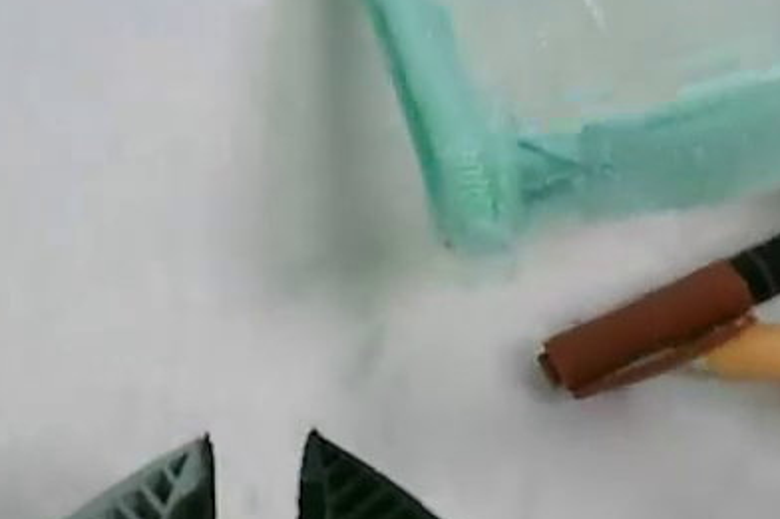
What would a ruler say the reddish-brown cap is, lengthwise? Give it in m. Leave out the unit.
Answer:
0.040
Width of the reddish-brown cap please. Give it in m. Leave out the unit.
Answer:
0.014
